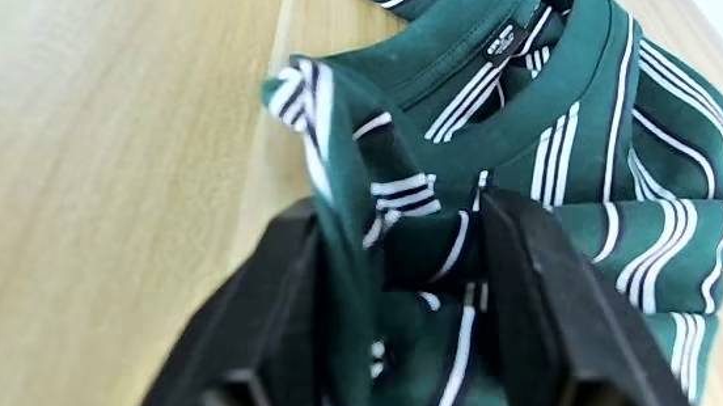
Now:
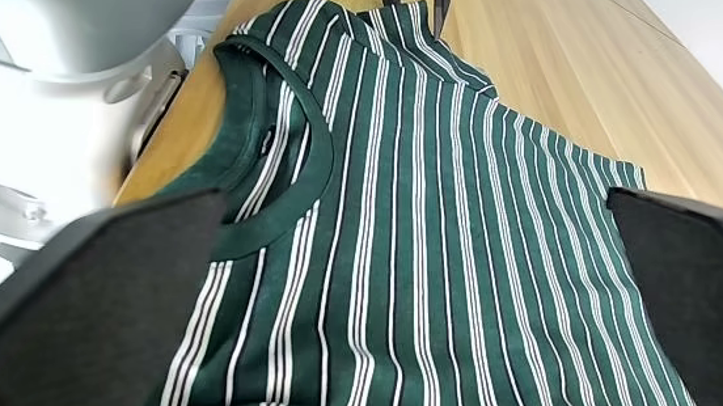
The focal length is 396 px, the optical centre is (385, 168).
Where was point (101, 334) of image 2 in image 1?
on the gripper
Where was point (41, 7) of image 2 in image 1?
out of view
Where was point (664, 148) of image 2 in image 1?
hidden
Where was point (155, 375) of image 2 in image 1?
on the gripper
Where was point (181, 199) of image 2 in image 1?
on the gripper
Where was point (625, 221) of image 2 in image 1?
on the gripper
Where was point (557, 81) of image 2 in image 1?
out of view
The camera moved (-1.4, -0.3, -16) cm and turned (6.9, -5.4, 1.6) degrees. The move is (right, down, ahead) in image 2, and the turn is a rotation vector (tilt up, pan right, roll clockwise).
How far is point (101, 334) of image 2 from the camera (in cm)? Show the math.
Match in image 1: it moves with the camera, so can't triangulate
Depth ~ 6.0 cm
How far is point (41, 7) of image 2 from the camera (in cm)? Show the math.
Match in image 1: out of view, so can't triangulate
Depth ~ 10.2 cm
